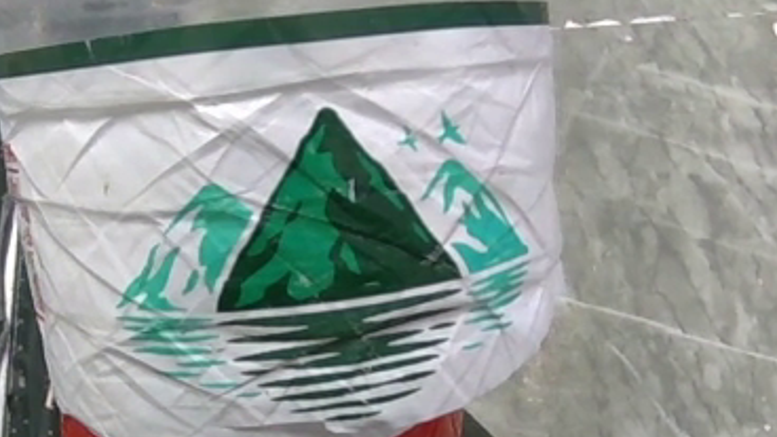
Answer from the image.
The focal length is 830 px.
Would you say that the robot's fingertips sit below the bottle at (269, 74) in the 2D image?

Yes.

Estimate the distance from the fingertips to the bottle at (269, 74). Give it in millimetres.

91 millimetres in a straight line.

